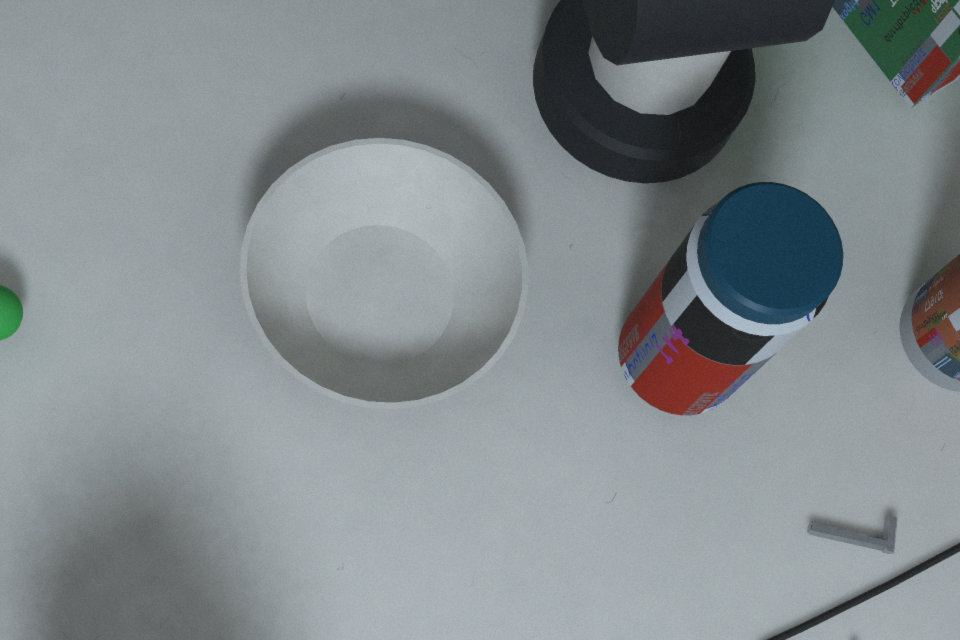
Query: how far the bowl at pixel x=384, y=273 from the surface at x=385, y=308
Answer in centimeters.
Result: It's about 1.8cm.
Query: How far does the jar at pixel x=730, y=297 lie from the point of view of this shot (centimeters)?
Result: It's 59.9cm away.
Query: From the camera's point of view, is the hex key at pixel x=858, y=537 or the surface at x=776, y=309 farther away?
Result: The hex key at pixel x=858, y=537 is farther.
Query: Depth estimate for the bowl at pixel x=384, y=273, please. Answer in centimeters.
Result: It's roughly 73.2cm from the lens.
Query: Find the depth of the surface at x=549, y=201. Answer in centimeters.
Result: I'd estimate 76.1cm.
Query: Estimate the camera's range to the surface at x=457, y=414. Answer in centimeters.
Result: 71.9cm, roughly.
Query: The surface at x=817, y=533 is how far from the camera (centimeters)?
Result: Roughly 72.1cm.
Query: How far is the hex key at pixel x=858, y=537 from the surface at x=457, y=414 (centimeters)?
Result: 19.9cm or so.
